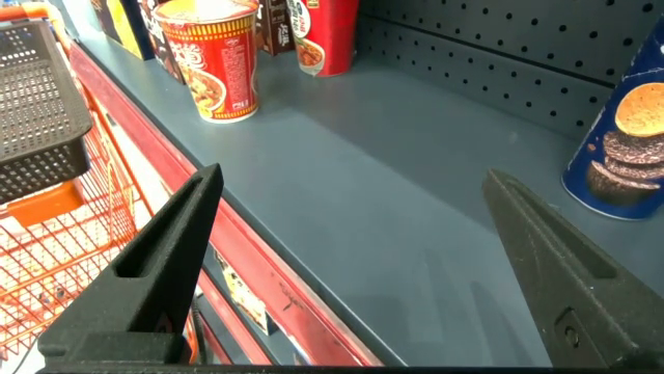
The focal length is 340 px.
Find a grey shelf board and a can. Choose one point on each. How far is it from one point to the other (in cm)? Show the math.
Grey shelf board: pixel (363, 154), depth ≈ 35.0 cm
Can: pixel (324, 19), depth ≈ 41.9 cm
Offset in the image plane ≈ 17.9 cm
Depth offset = 41.9 - 35.0 = 6.9 cm
Total distance = √(offset in the image plane² + depth offset²) = √(17.9² + 6.9²) = 19.2 cm
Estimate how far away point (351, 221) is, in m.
0.287
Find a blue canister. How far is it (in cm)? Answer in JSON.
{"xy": [614, 172], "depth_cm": 25.4}
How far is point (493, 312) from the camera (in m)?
0.226
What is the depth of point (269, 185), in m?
0.320
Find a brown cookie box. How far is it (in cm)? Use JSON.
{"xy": [273, 27], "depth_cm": 50.0}
